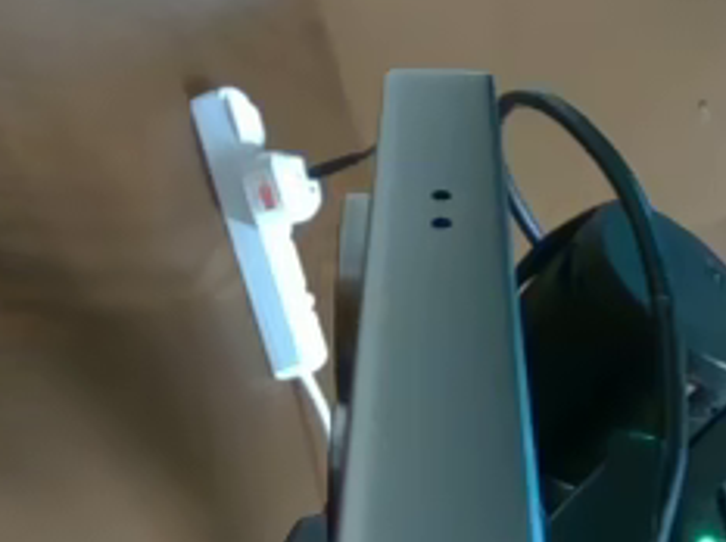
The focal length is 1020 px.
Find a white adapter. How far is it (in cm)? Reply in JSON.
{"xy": [269, 194], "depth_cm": 69.4}
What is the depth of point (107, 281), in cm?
53.2
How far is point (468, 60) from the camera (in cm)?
106.6
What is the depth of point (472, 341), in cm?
9.2
